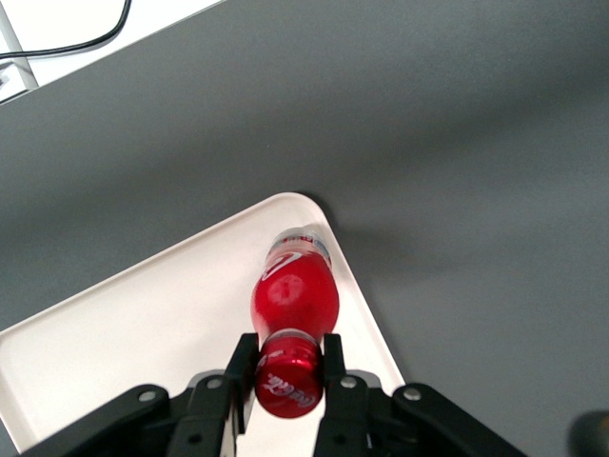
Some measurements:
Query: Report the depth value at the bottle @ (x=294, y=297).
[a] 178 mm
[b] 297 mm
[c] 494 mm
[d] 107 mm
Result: [a] 178 mm
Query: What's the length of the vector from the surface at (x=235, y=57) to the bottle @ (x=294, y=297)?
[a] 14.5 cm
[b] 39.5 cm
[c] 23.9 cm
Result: [c] 23.9 cm
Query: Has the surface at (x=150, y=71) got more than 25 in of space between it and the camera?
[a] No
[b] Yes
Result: [a] No
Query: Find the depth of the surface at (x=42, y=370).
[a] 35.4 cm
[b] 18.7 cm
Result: [a] 35.4 cm
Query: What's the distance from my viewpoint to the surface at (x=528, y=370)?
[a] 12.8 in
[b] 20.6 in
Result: [a] 12.8 in
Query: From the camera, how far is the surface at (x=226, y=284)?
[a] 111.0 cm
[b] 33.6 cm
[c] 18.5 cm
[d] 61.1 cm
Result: [b] 33.6 cm
